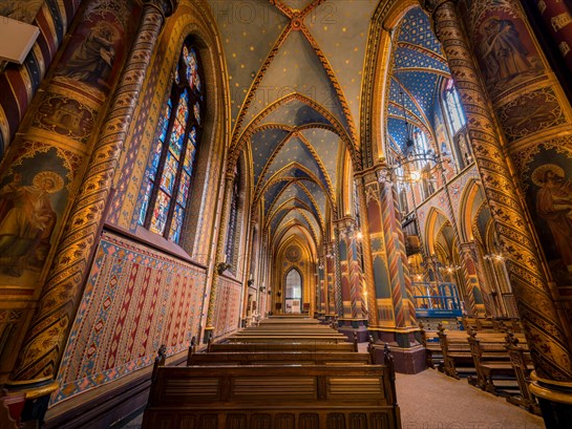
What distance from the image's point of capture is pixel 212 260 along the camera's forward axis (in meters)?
6.72

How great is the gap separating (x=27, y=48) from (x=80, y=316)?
2644 mm

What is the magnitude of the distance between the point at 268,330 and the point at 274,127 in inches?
324

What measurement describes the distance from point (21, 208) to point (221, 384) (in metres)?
2.50

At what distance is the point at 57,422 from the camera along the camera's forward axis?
7.22 ft

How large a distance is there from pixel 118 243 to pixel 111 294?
25.5 inches

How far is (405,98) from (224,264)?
13.4m

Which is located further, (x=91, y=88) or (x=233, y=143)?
(x=233, y=143)

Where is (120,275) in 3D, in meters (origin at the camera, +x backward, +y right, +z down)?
(-3.23, -2.23, 0.82)

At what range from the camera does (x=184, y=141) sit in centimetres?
606

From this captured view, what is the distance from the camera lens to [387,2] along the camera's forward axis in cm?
603

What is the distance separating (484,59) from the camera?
2.74 metres

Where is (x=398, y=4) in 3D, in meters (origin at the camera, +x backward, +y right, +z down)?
(-5.75, 2.88, -5.35)

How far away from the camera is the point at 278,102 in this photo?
9.01 m

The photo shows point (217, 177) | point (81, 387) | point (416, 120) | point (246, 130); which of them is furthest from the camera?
point (416, 120)

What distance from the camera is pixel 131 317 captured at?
347cm

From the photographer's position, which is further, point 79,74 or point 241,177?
point 241,177

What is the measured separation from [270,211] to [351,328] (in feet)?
30.4

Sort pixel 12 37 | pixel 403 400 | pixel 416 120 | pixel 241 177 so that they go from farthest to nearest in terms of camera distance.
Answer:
pixel 416 120 > pixel 241 177 > pixel 403 400 > pixel 12 37

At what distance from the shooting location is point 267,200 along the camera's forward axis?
16.1 metres

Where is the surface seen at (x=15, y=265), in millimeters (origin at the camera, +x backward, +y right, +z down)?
(-2076, -2300, 438)

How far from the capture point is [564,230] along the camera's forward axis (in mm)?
1978
